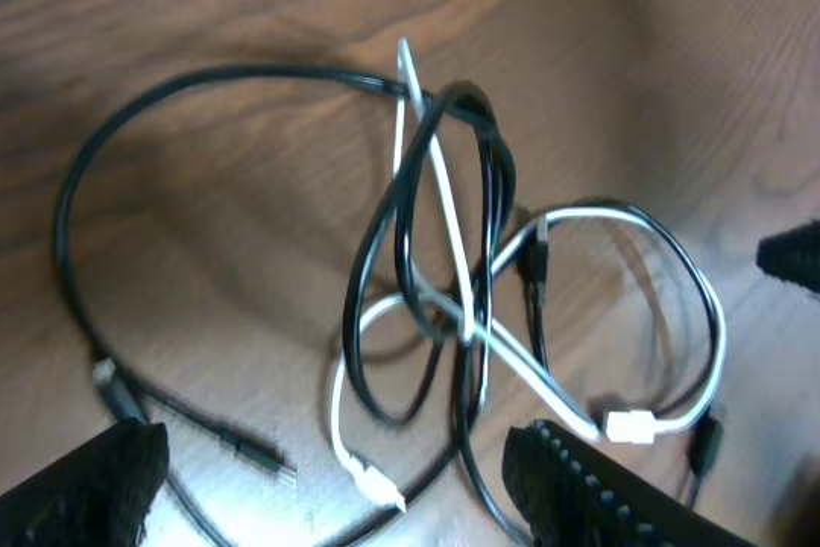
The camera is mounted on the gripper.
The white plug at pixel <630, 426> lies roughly 23.8 centimetres from the fingertips.
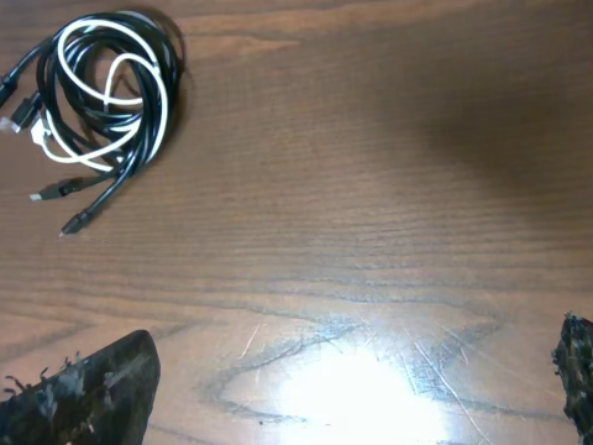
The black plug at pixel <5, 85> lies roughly 35.8 centimetres from the fingertips.
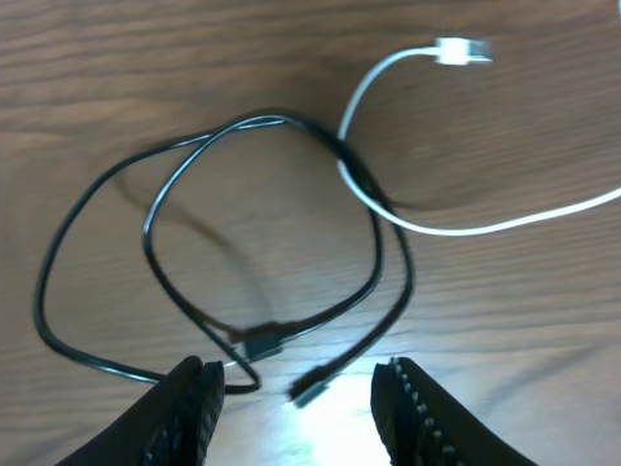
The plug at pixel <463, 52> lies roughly 22.0 centimetres from the fingertips.
